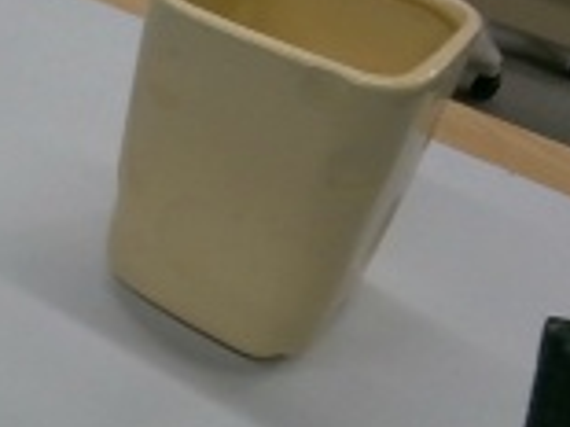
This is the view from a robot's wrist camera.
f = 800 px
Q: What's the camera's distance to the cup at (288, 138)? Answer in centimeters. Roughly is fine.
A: Approximately 22 cm
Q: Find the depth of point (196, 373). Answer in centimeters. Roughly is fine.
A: Approximately 26 cm
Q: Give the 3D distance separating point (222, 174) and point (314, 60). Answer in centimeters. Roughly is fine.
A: Approximately 4 cm
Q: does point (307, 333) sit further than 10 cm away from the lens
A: Yep
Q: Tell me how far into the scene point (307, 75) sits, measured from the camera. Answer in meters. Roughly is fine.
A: Approximately 0.21 m
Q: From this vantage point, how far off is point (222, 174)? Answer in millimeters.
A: Approximately 233 mm
